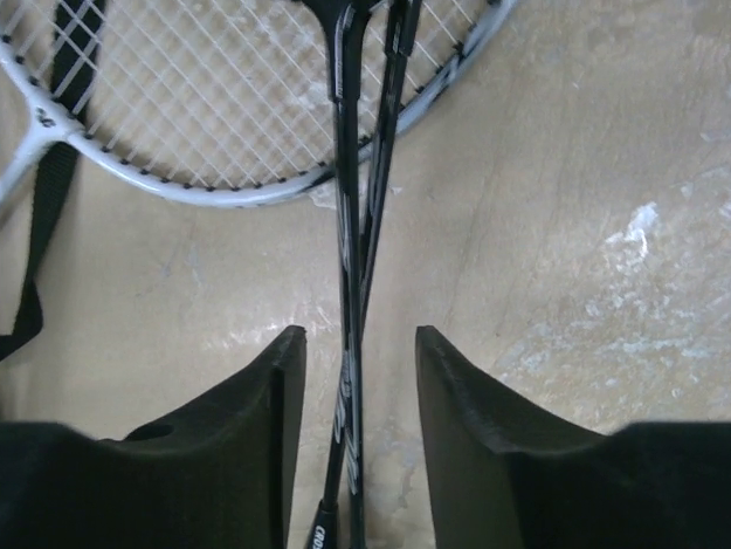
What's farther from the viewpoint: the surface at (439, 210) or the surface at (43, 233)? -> The surface at (43, 233)
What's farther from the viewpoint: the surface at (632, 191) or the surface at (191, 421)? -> The surface at (632, 191)
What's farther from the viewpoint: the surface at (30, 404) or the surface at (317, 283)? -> The surface at (30, 404)
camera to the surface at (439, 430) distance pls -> 0.101 m
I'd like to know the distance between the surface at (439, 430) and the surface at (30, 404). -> 0.273 m
